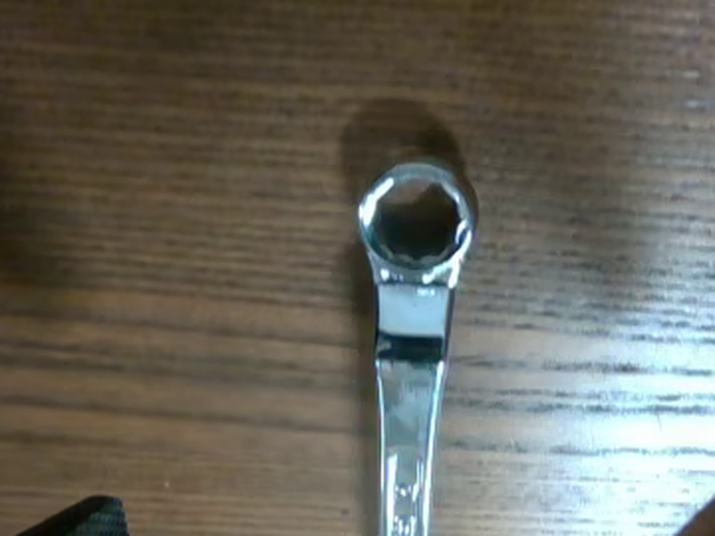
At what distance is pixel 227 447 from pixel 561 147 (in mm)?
88

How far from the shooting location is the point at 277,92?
0.104 meters

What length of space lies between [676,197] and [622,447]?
53 millimetres

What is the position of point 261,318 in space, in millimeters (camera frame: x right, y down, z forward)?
(-17, 9, 121)

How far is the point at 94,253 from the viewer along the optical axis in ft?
0.392

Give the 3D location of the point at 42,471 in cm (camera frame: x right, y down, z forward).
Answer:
(-6.6, 4.3, 14.3)

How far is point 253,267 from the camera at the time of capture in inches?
4.61

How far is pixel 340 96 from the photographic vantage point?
0.337ft

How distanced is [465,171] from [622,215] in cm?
2.8

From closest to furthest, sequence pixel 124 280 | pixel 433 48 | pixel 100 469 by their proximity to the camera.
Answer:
pixel 433 48 → pixel 124 280 → pixel 100 469

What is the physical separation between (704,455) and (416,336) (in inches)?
2.72

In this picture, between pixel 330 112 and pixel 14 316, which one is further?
pixel 14 316

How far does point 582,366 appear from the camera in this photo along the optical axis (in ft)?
0.386

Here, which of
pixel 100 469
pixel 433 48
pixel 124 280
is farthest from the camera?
pixel 100 469

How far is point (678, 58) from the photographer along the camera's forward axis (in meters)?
0.094

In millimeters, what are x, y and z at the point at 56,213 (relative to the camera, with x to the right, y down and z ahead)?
(-51, -9, 117)

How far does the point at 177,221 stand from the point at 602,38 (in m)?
0.075

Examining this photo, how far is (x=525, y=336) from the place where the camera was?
0.382ft

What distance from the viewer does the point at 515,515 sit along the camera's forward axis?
135 millimetres

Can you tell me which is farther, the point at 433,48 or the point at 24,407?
the point at 24,407

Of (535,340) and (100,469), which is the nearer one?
(535,340)

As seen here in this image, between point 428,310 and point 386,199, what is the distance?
0.065ft

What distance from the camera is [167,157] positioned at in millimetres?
111
